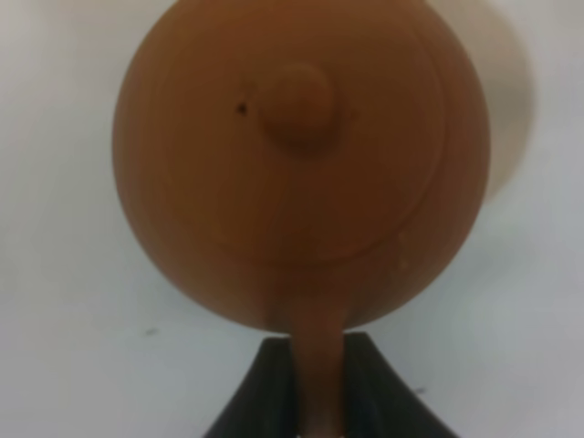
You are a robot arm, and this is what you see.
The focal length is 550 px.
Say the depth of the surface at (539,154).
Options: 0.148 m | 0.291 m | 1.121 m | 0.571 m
0.291 m
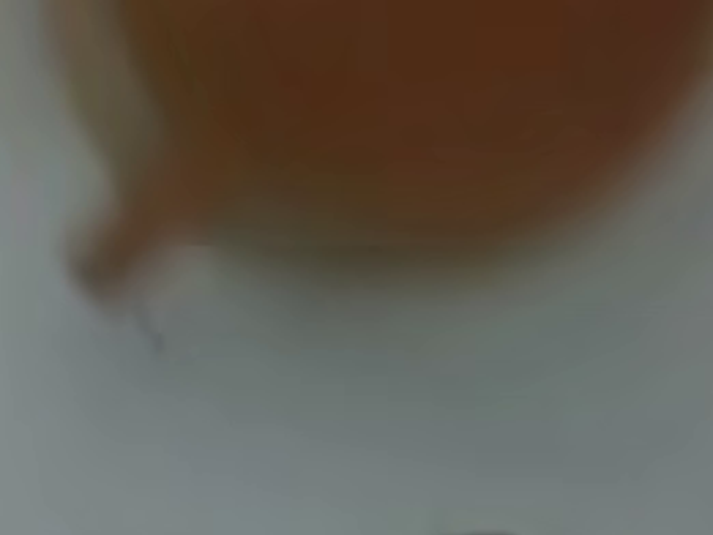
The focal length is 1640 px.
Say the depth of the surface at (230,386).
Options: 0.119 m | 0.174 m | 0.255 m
0.255 m
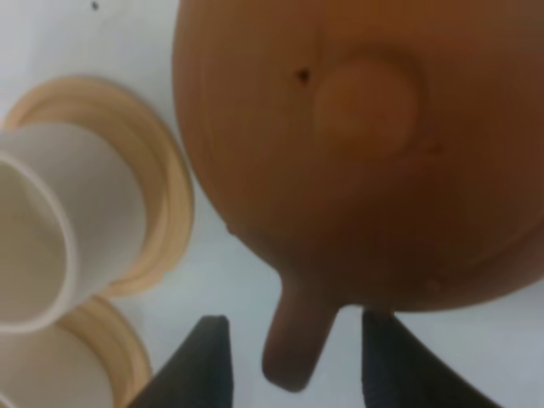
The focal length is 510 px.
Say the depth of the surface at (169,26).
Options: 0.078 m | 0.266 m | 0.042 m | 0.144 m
0.144 m
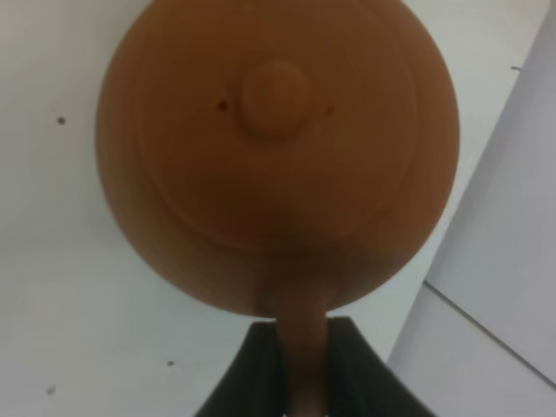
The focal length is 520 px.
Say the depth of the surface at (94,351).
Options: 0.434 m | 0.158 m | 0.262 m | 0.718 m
0.262 m
